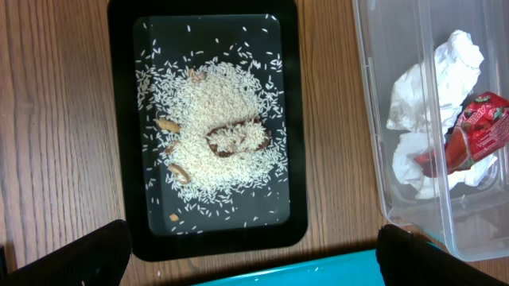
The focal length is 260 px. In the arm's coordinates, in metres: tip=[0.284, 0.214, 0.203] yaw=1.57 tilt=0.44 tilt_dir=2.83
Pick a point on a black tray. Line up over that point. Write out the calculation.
Black tray: at (278, 229)
Going straight down, the gripper lands at: (229, 166)
Error right in the picture ~ 0.060 m
Error up in the picture ~ -0.077 m
Picture right, in the arm's axes = (cos(yaw), sin(yaw)) = (cos(1.57), sin(1.57)) = (0.001, 1.000)
Picture up, in the arm's axes = (-sin(yaw), cos(yaw)) = (-1.000, 0.001)
Move = error right * picture right + error up * picture up = 0.060 * (0.001, 1.000) + (-0.077) * (-1.000, 0.001) = (0.077, 0.060) m
New position = tip + move = (0.284, 0.214) + (0.077, 0.060) = (0.361, 0.274) m
Length of the move = sqrt(0.077**2 + 0.060**2) = 0.098 m
Lined up to begin with (within 0.02 m)? 0.098 >= 0.02, so no
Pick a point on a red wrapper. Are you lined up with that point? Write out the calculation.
Red wrapper: at (479, 137)
Going straight down, the gripper lands at: (229, 166)
Error right in the picture ~ 0.292 m
Error up in the picture ~ 0.038 m
Picture right, in the arm's axes = (cos(yaw), sin(yaw)) = (cos(1.57), sin(1.57)) = (0.001, 1.000)
Picture up, in the arm's axes = (-sin(yaw), cos(yaw)) = (-1.000, 0.001)
Move = error right * picture right + error up * picture up = 0.292 * (0.001, 1.000) + 0.038 * (-1.000, 0.001) = (-0.038, 0.292) m
New position = tip + move = (0.284, 0.214) + (-0.038, 0.292) = (0.246, 0.506) m
Length of the move = sqrt((-0.038)**2 + 0.292**2) = 0.294 m
Lined up (within 0.02 m)? 0.294 >= 0.02, so no
